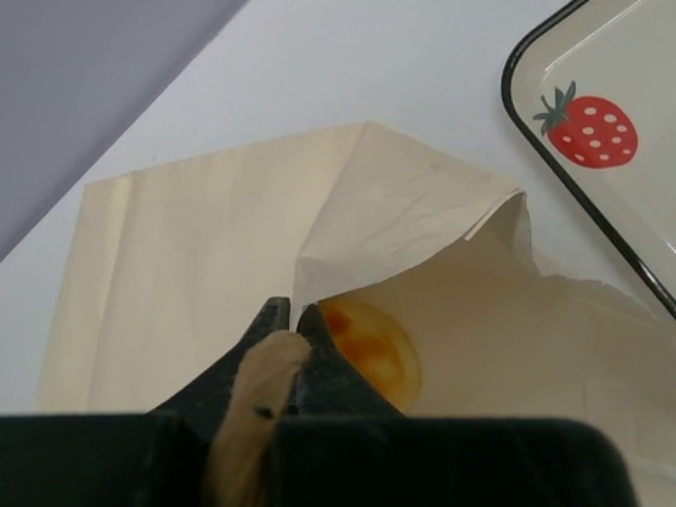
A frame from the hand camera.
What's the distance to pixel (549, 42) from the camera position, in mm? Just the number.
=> 352
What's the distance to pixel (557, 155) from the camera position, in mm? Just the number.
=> 340
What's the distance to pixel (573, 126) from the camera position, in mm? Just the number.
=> 343
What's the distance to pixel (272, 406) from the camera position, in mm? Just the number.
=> 81
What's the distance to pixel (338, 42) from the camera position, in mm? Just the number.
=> 431
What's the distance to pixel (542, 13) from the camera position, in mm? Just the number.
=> 369
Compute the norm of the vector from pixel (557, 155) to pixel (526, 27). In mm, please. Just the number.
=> 96
